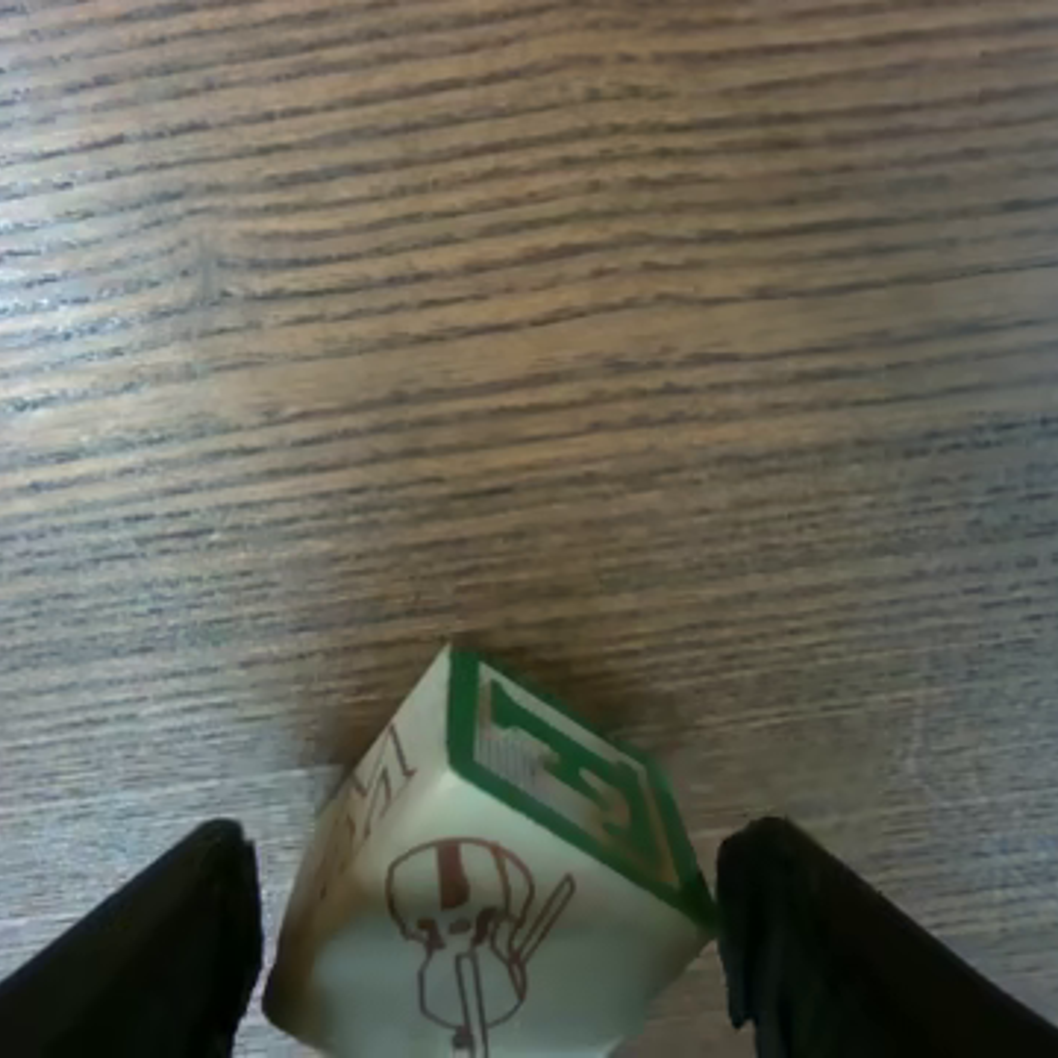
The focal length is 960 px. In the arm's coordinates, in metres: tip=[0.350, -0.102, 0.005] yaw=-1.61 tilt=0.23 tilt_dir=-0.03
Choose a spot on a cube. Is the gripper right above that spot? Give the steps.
Cube: at (498, 909)
Spot straight below the gripper: (496, 868)
Offset right in the picture ≈ 0.001 m
Offset up in the picture ≈ 0.001 m
Picture right, in the arm's axes = (cos(yaw), sin(yaw)) = (cos(-1.61), sin(-1.61)) = (-0.039, -0.999)
Picture up, in the arm's axes = (-sin(yaw), cos(yaw)) = (0.999, -0.039)
Move = offset right · picture right + offset up · picture up = 0.001 · (-0.039, -0.999) + 0.001 · (0.999, -0.039) = (0.001, -0.001) m
New position = tip + move = (0.350, -0.102) + (0.001, -0.001) = (0.351, -0.103) m
Distance to move = √(0.001² + (-0.001)²) = 0.001 m
Lined up (within 0.02 m)? 0.001 < 0.02, so yes
